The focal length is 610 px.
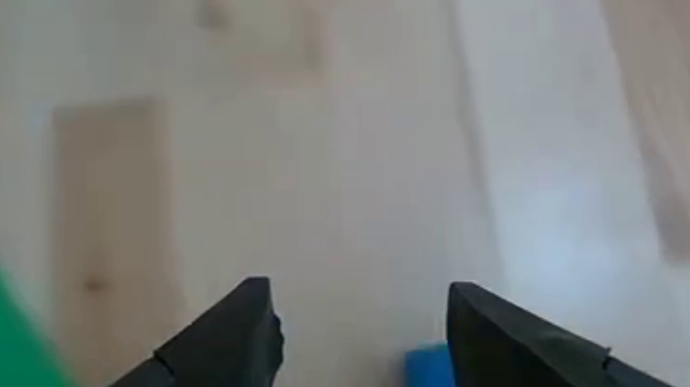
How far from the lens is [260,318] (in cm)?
8.8

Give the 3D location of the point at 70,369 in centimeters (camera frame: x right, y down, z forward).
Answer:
(-7.9, 5.1, 17.1)

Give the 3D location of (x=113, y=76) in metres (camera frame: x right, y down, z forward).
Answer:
(-0.075, -0.038, 0.195)

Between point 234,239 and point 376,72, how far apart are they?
67 mm

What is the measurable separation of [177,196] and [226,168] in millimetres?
17

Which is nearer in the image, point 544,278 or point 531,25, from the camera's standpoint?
point 544,278

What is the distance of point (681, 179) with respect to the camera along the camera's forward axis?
0.176 metres

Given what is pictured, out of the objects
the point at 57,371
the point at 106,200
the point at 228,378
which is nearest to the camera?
the point at 228,378

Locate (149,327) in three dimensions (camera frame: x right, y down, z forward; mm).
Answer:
(-57, 39, 173)

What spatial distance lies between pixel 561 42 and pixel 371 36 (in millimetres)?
57

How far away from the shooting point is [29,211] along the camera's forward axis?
185mm

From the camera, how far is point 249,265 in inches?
6.94

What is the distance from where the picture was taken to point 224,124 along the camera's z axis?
188 millimetres

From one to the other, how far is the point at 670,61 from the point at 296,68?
0.110 metres

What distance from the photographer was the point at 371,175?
7.14 inches

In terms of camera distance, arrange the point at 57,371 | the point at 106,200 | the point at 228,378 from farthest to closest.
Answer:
1. the point at 106,200
2. the point at 57,371
3. the point at 228,378

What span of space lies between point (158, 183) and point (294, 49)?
59mm

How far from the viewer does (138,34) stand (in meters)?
0.199

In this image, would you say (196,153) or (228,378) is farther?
(196,153)

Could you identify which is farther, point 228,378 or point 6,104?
point 6,104

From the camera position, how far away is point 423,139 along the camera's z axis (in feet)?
0.601

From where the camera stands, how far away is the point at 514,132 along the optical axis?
0.182 metres

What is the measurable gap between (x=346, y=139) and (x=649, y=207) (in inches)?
3.40
